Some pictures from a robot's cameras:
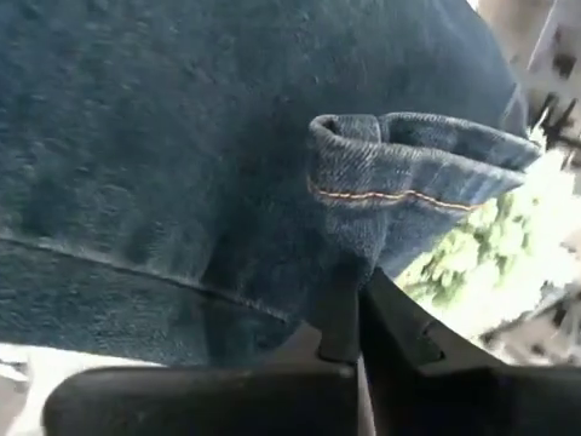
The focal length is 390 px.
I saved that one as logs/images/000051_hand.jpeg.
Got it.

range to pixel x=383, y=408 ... 7.8 cm
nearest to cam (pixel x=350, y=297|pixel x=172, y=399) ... pixel x=172, y=399
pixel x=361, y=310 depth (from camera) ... 8.8 cm
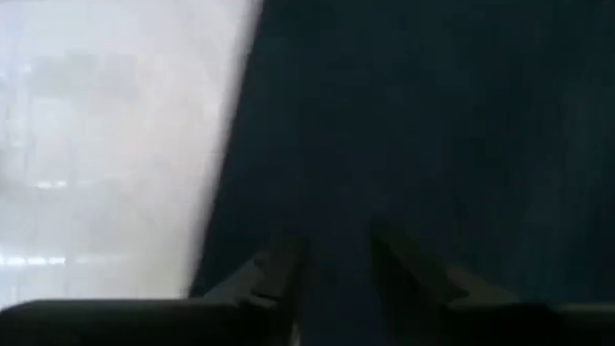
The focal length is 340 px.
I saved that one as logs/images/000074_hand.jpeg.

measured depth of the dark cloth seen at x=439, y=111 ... 22.2 cm
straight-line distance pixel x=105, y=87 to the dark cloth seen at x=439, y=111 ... 22.0 cm
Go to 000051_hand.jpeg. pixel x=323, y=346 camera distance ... 6.3 cm
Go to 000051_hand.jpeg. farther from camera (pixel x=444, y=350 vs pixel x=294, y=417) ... pixel x=444, y=350
